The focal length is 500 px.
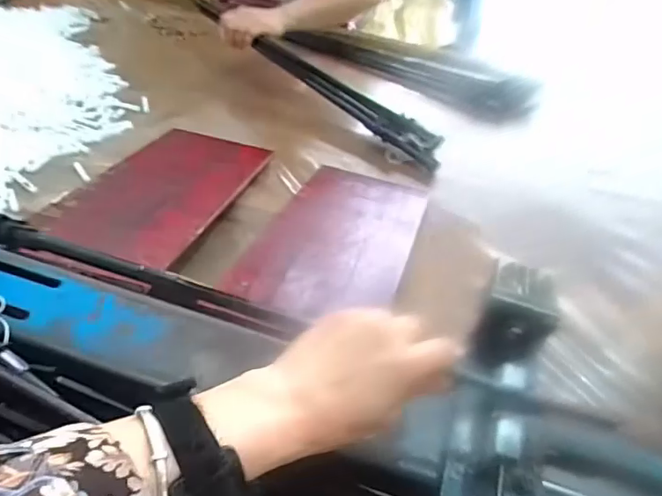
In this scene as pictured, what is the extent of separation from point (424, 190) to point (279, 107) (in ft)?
1.179

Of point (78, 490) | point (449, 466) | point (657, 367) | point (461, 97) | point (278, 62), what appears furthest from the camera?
point (461, 97)

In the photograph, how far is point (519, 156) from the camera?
0.956m

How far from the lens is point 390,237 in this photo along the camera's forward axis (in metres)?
0.607

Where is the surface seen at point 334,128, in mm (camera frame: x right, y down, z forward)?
(5, -211, 888)

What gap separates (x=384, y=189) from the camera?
0.726 metres

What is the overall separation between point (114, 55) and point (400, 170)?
588 mm

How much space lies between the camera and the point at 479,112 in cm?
102.3

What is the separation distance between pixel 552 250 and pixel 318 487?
65.4 cm

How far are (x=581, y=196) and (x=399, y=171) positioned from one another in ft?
1.008

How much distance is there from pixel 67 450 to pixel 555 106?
88.4 centimetres

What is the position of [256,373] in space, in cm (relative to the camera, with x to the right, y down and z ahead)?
(-4.2, 7.0, 28.3)

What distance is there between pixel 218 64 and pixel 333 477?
2.527ft

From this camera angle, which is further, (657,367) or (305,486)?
(657,367)

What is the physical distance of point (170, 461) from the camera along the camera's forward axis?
22.6 cm

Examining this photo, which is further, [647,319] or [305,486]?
[647,319]

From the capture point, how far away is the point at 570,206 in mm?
853

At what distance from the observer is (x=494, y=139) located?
100.7 cm

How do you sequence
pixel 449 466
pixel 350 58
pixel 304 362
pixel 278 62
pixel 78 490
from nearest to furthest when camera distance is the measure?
pixel 78 490
pixel 304 362
pixel 449 466
pixel 278 62
pixel 350 58

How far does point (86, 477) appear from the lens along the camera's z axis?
0.207 m

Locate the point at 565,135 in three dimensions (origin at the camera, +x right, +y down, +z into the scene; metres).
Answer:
(0.397, -0.190, 0.851)

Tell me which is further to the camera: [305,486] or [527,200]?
[527,200]

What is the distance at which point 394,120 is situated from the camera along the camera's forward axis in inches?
31.78
